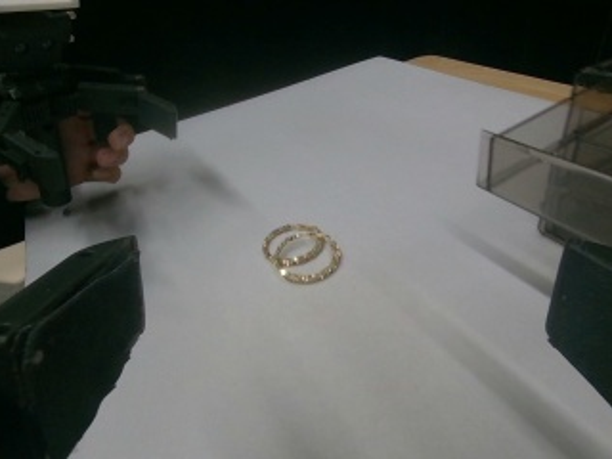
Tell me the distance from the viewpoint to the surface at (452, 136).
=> 39.0 centimeters
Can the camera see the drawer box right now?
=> Yep
